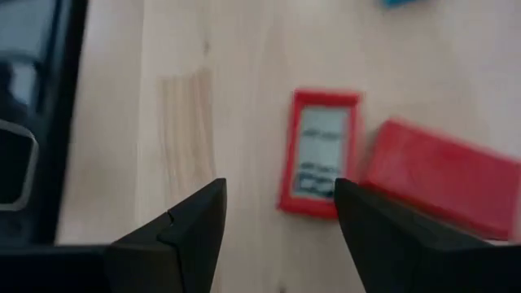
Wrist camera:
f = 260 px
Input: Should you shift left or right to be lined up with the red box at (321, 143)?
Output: right
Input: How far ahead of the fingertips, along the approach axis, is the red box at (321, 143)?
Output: ~2.8 cm
